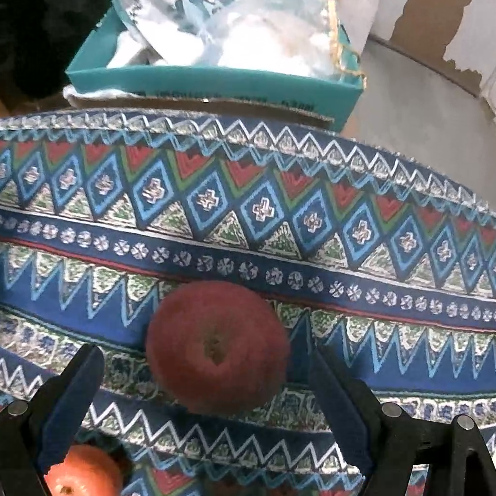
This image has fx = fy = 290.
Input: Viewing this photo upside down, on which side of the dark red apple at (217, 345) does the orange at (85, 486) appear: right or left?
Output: right
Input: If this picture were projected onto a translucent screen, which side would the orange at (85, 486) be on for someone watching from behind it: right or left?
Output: right
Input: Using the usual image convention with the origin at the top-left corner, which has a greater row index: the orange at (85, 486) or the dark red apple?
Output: the orange
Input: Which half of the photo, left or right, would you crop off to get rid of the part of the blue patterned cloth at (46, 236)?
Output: left
